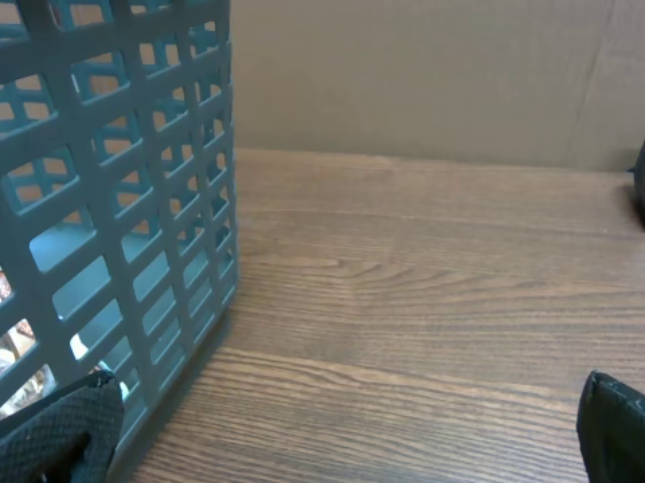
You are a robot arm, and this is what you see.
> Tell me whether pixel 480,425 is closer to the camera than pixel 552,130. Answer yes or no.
Yes.
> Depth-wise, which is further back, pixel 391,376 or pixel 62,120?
Pixel 391,376.
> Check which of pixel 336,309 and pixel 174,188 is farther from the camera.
Pixel 336,309.
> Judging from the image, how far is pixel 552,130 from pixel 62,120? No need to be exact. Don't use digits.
Fifty-seven centimetres.
